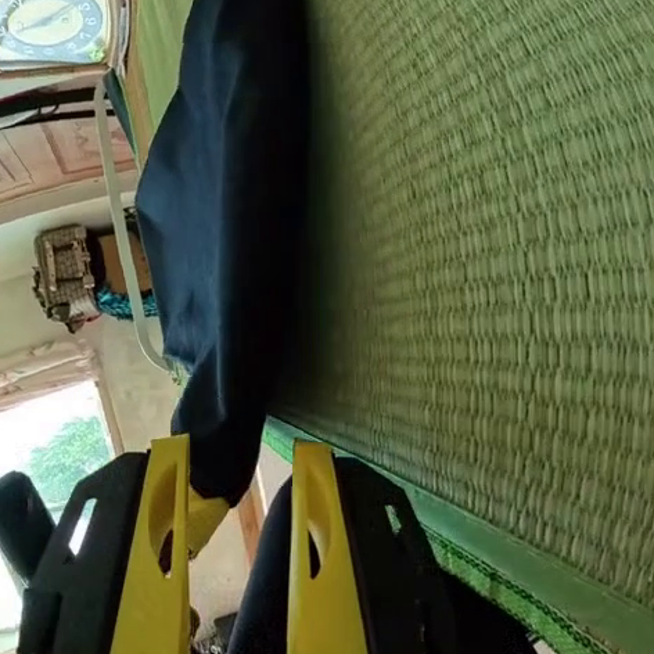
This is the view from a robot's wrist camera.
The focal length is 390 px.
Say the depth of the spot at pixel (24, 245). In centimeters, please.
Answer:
253.5
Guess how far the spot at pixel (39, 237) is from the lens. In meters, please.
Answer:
2.412
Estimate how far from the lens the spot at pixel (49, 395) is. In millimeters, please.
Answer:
3112
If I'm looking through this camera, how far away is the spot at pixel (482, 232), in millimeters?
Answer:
139
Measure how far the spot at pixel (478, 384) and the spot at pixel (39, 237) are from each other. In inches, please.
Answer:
124.7
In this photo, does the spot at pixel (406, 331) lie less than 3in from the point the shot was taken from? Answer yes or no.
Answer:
No
